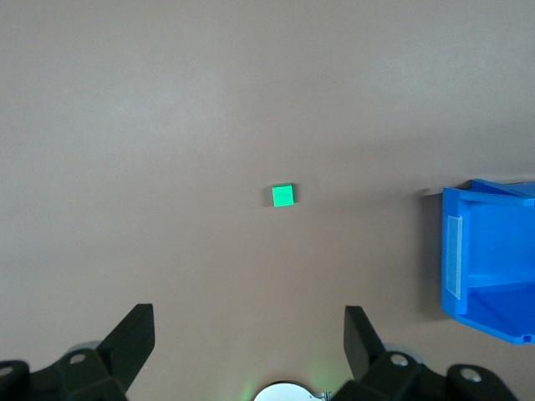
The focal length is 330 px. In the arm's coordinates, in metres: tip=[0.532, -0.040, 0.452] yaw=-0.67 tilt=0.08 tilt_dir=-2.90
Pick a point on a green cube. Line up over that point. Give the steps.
Green cube: pixel (282, 191)
Where the gripper would land: (275, 203)
Error right in the image: about 0.014 m
Error up in the image: about 0.021 m
Image right, in the arm's axes = (cos(yaw), sin(yaw)) = (cos(-0.67), sin(-0.67)) = (0.784, -0.621)
Image up, in the arm's axes = (-sin(yaw), cos(yaw)) = (0.621, 0.784)
Move = error right * image right + error up * image up = 0.014 * (0.784, -0.621) + 0.021 * (0.621, 0.784) = (0.024, 0.008) m
Goal = tip + move = (0.532, -0.040) + (0.024, 0.008) = (0.556, -0.032) m
Distance to move = sqrt(0.024^2 + 0.008^2) = 0.025 m
Lined up to begin with (within 0.02 m)? 0.025 >= 0.02, so no
